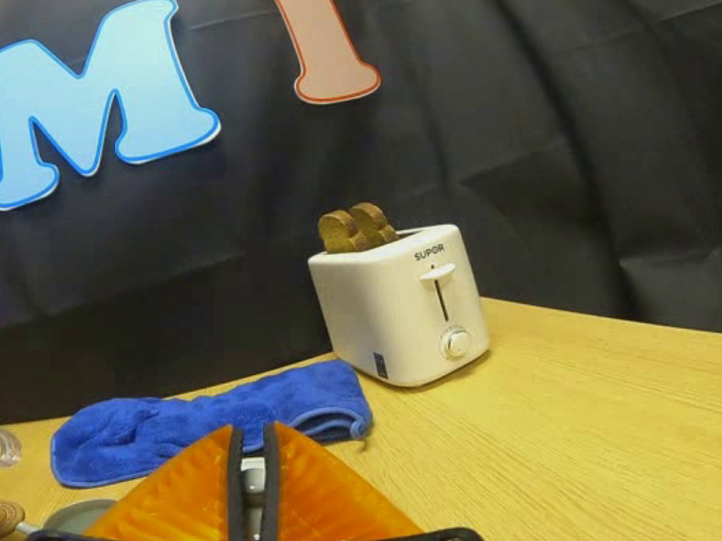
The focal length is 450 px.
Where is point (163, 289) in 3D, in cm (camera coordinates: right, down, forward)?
(-26.3, 3.3, 54.6)

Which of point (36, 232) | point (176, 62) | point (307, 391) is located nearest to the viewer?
point (307, 391)

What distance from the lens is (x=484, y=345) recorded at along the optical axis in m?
0.442

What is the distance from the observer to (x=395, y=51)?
69.2 cm

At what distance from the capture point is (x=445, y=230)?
1.405 feet

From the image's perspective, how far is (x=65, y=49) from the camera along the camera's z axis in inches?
19.55

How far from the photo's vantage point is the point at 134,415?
387mm

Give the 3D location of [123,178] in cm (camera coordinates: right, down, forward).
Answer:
(-32.2, -14.3, 52.4)

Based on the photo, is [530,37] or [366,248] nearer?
[366,248]

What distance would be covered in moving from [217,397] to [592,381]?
37.5 cm

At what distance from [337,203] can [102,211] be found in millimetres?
343

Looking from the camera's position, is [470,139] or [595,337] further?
[470,139]

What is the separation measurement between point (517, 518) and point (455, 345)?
0.227 meters

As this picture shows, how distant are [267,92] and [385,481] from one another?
59.6 centimetres

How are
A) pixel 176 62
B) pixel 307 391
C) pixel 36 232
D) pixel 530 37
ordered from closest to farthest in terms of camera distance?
pixel 307 391 → pixel 36 232 → pixel 176 62 → pixel 530 37

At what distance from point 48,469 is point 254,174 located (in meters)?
0.510

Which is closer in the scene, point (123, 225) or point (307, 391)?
point (307, 391)

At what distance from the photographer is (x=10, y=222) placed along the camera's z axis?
463 mm

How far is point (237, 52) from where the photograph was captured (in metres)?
0.590

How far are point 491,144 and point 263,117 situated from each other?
374mm

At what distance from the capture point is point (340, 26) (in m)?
0.664

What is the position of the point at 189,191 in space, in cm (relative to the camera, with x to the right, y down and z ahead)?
(-23.2, -12.4, 55.7)

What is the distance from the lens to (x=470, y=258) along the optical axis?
709 millimetres
